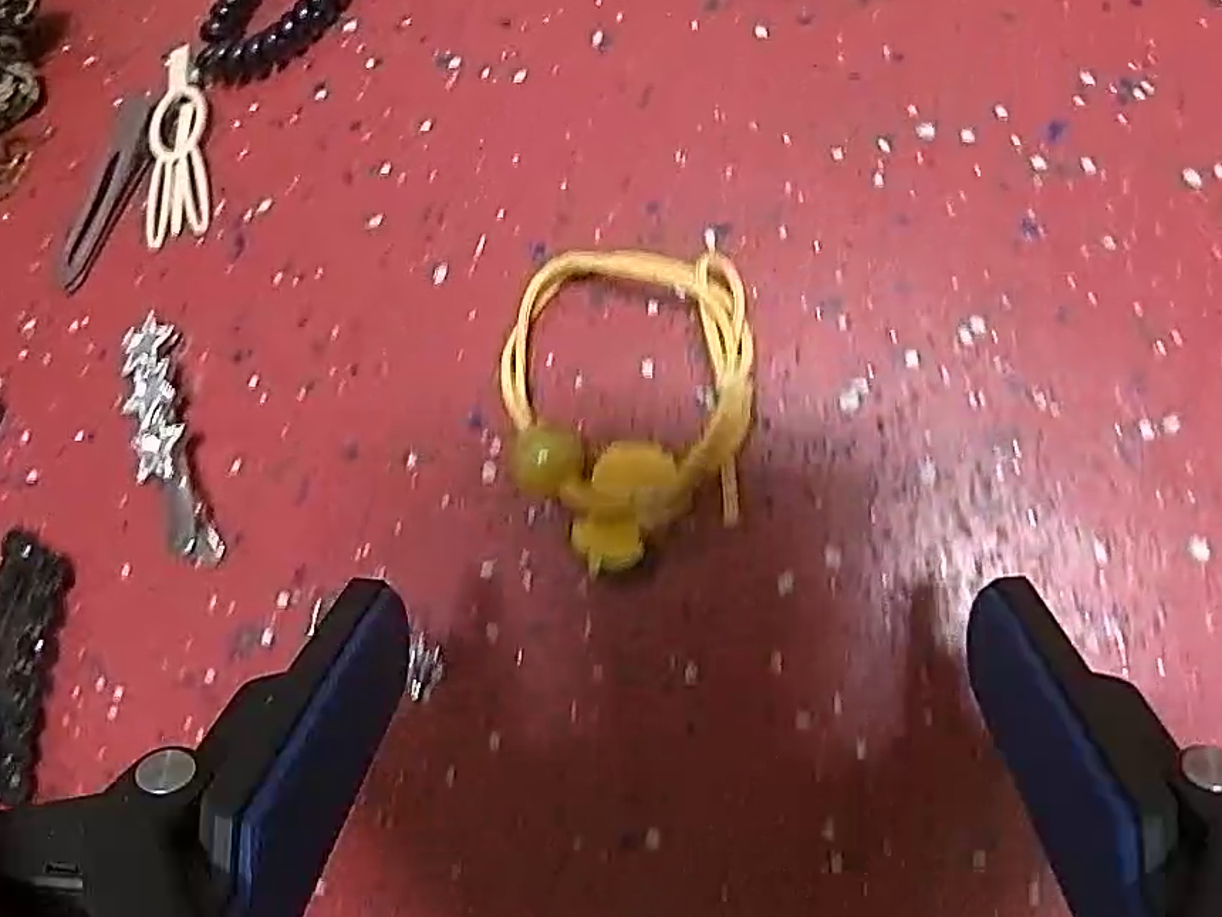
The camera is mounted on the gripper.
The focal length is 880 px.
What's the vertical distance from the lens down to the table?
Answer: 157 mm
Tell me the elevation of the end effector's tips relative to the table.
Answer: 24 mm
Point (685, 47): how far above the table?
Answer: 0 mm
